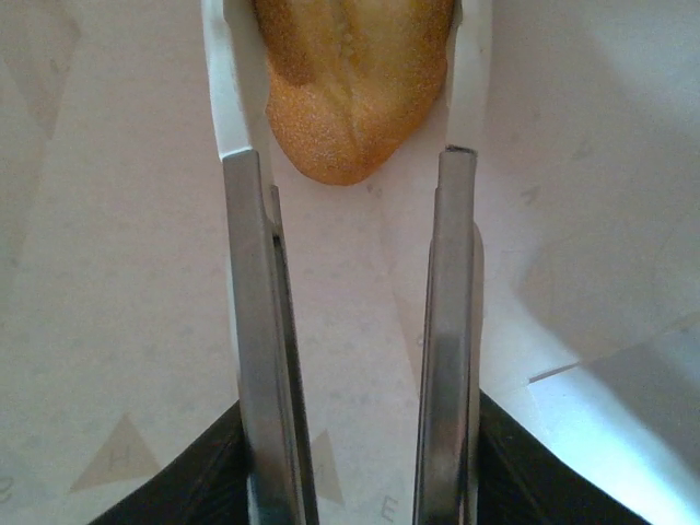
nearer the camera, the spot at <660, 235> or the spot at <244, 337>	The spot at <244, 337>.
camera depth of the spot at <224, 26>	0.090 metres.
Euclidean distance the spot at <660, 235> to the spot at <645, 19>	0.062 metres.
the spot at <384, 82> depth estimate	0.121 metres.
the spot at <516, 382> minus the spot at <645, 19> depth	0.061 metres.
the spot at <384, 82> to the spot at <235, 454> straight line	0.101 metres.
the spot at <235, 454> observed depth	0.070 metres.
